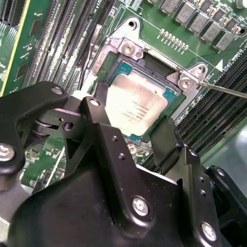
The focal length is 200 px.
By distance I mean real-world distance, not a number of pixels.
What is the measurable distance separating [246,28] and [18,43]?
13.5 centimetres

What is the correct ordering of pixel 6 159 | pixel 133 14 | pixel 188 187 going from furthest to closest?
pixel 133 14, pixel 188 187, pixel 6 159

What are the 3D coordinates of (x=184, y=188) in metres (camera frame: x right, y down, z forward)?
(0.027, 0.029, 0.091)

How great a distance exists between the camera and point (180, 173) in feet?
0.34

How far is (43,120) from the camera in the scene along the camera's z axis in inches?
3.89

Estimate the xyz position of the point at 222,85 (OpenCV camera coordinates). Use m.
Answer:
(0.070, -0.027, 0.145)

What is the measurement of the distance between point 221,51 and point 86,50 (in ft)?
0.30

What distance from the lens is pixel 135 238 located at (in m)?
0.06

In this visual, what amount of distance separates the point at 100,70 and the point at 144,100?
0.122ft

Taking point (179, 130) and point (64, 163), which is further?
point (64, 163)

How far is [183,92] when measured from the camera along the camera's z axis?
150mm

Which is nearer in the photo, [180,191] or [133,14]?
[180,191]

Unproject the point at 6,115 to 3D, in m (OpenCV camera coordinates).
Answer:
(-0.044, -0.003, 0.075)

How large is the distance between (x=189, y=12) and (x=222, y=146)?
4.52 inches

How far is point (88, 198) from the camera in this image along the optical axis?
65 millimetres

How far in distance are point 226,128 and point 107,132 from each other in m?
0.12

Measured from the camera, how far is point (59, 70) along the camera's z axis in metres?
0.14

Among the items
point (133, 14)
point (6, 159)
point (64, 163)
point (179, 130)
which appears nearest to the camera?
point (6, 159)

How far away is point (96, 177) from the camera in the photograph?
2.95 inches

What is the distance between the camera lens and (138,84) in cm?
14.1

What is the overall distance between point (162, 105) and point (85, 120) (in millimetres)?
67

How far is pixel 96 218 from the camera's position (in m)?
0.06
